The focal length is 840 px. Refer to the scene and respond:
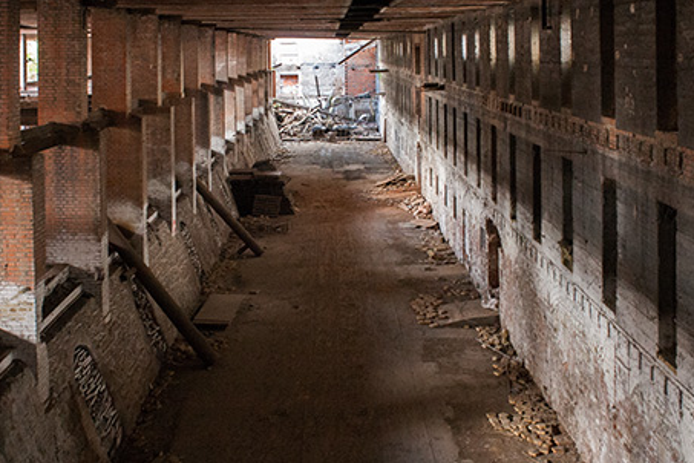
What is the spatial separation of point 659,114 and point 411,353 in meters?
8.16

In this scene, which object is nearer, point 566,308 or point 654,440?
point 654,440

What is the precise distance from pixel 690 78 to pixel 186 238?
1363cm

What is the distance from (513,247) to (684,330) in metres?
7.29

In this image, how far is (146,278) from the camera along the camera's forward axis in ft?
48.5

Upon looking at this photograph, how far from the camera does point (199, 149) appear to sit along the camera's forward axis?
23.1 metres

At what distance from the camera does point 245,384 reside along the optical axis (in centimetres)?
1457

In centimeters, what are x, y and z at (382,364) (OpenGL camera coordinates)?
(64, -242, -1542)

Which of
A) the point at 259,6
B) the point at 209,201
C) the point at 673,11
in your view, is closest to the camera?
the point at 673,11

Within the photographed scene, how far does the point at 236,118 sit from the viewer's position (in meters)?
31.4

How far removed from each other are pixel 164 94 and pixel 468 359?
938 centimetres

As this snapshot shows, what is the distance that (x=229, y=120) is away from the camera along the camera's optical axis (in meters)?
29.5

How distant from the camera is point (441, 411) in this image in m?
13.6

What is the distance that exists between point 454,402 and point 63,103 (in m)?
7.81

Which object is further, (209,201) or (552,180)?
(209,201)

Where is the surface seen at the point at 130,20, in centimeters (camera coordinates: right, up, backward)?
(-402, 392, -1542)

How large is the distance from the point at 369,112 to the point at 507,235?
41.5 m

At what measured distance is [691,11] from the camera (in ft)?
26.4

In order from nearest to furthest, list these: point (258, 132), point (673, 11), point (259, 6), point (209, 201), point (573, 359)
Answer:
point (673, 11)
point (573, 359)
point (259, 6)
point (209, 201)
point (258, 132)

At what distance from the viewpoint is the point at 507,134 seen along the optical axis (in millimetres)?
16015

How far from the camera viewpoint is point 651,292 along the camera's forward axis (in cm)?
929

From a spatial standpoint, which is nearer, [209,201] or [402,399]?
[402,399]

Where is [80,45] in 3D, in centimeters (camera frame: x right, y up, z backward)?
(-407, 284, -1265)
